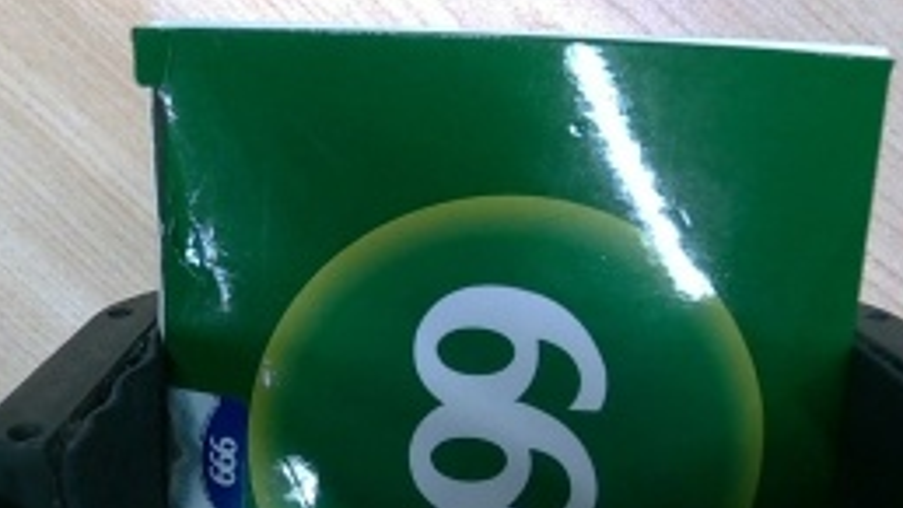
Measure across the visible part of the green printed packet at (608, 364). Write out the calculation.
True span ≈ 7.0 cm
Edges: (173, 364), (845, 364)
Span in the image = 845 - 173 = 672 px
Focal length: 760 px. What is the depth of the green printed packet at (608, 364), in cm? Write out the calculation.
Depth = focal length · true span / span in the image = 760 · 7.0 / 672 = 7.9 cm
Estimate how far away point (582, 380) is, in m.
0.078
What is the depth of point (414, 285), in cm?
7.7
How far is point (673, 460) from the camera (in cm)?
7.9
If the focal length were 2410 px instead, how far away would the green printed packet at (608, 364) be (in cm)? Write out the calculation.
Depth = focal length · true span / span in the image = 2410 · 7.0 / 672 = 25.1 cm
